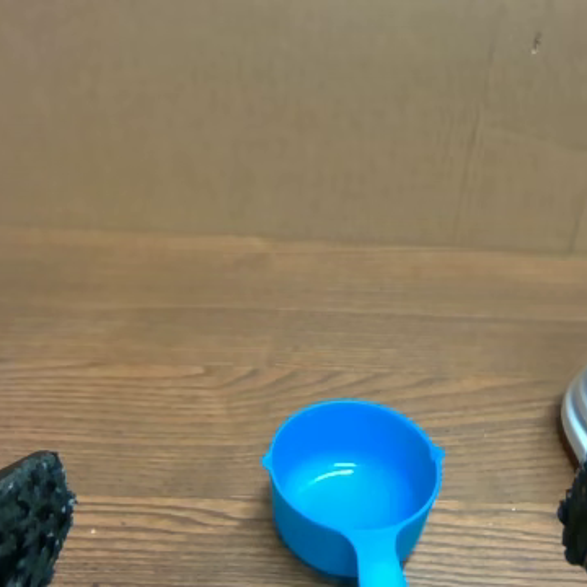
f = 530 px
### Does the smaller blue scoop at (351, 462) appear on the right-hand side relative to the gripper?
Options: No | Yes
Yes

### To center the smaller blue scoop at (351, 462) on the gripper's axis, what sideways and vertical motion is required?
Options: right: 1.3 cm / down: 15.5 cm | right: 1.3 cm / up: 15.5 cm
right: 1.3 cm / down: 15.5 cm

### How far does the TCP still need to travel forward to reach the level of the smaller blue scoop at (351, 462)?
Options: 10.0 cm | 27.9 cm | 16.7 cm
16.7 cm

